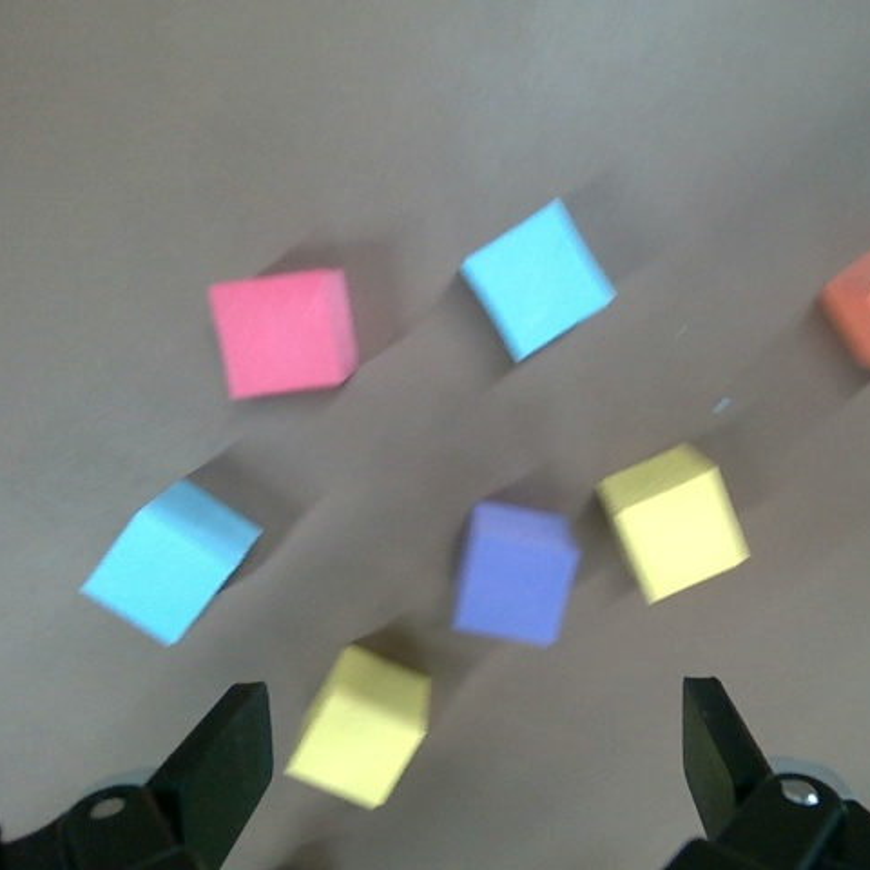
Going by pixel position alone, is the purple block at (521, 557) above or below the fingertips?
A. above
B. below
A. above

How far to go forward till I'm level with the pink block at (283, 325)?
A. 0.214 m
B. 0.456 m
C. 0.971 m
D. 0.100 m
A. 0.214 m

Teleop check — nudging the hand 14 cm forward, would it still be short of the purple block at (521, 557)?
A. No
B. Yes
B. Yes

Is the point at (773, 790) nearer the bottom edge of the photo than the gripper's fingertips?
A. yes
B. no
A. yes

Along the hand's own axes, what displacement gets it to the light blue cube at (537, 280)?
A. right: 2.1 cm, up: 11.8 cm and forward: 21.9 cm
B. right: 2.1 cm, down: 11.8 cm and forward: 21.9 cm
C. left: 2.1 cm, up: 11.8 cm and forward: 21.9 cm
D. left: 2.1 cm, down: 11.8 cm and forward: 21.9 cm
A. right: 2.1 cm, up: 11.8 cm and forward: 21.9 cm

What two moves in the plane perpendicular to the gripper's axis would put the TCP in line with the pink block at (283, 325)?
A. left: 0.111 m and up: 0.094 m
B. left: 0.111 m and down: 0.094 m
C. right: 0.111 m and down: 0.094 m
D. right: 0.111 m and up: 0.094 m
A. left: 0.111 m and up: 0.094 m

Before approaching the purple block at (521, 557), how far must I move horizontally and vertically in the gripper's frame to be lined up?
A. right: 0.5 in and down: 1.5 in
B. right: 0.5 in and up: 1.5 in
A. right: 0.5 in and down: 1.5 in

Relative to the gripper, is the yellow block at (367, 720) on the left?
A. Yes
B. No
A. Yes

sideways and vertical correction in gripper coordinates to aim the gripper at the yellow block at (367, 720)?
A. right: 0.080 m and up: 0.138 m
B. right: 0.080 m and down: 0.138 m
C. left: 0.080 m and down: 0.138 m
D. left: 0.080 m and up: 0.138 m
C. left: 0.080 m and down: 0.138 m

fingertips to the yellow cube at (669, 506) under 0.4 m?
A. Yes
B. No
A. Yes

